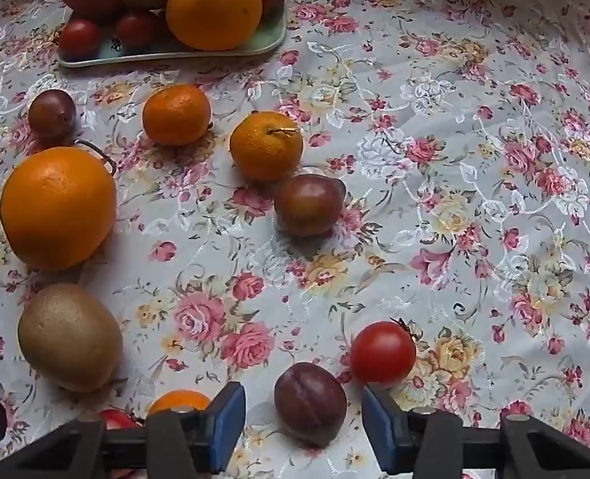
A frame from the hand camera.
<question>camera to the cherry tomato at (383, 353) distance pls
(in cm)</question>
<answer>19.8 centimeters.</answer>
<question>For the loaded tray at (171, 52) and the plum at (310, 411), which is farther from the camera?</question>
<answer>The loaded tray is further.</answer>
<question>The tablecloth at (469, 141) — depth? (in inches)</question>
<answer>I'd say 11.1 inches.</answer>
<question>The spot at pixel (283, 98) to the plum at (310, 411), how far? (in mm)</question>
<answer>Best guess: 201 millimeters.</answer>
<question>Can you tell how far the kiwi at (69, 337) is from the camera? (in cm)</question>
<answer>Estimated at 17.5 centimeters.</answer>
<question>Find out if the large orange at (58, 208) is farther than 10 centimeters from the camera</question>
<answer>Yes.</answer>
